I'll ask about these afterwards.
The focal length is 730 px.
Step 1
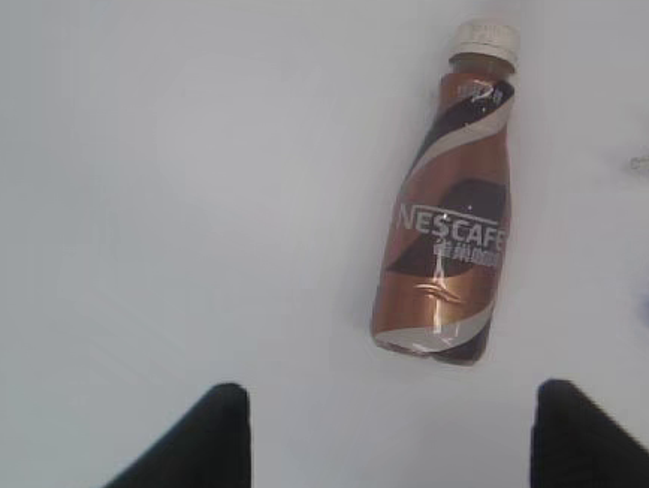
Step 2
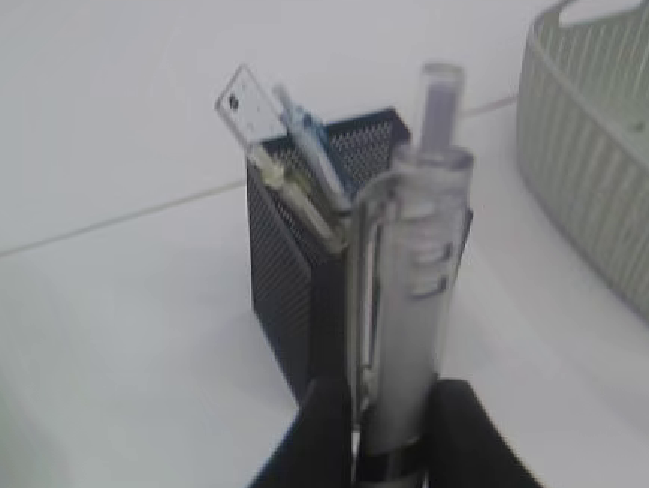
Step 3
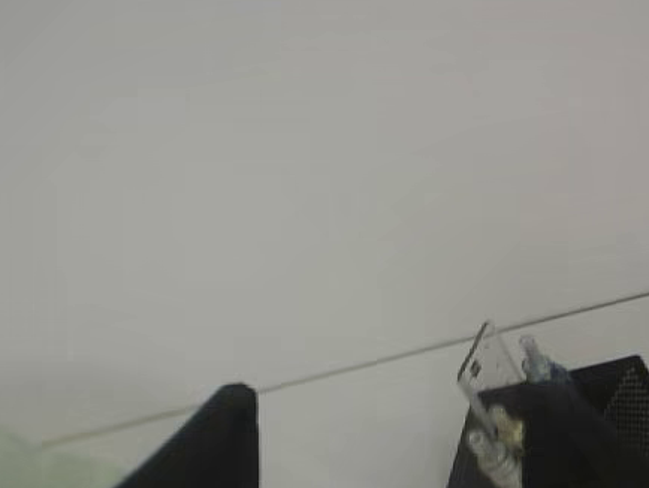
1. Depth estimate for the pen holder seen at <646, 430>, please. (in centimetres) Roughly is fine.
Somewhere near 28 cm.
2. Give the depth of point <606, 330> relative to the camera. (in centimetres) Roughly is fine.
Looks like 42 cm.
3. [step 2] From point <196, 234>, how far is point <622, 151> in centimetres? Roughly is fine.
About 23 cm, straight-line.
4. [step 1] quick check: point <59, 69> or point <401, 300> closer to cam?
Going with point <401, 300>.
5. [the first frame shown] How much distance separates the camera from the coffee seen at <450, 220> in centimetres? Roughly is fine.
Close to 33 cm.
